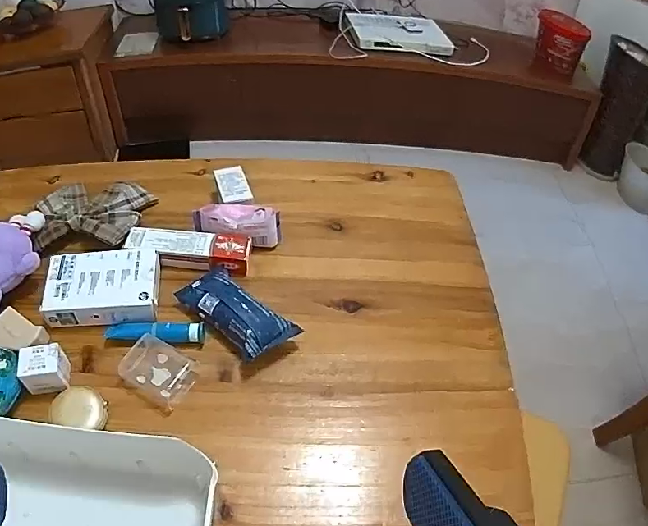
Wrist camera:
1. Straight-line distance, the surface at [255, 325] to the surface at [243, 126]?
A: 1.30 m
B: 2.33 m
A
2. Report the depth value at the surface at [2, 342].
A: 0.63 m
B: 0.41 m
B
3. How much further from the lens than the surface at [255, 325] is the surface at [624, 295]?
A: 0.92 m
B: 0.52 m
A
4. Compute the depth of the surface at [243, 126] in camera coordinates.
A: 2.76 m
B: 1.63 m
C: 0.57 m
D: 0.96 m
B
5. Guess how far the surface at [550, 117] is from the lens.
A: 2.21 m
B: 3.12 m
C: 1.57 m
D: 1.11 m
C
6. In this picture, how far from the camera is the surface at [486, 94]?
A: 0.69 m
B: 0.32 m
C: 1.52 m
C
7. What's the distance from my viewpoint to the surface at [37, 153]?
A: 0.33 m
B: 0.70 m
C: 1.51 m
C
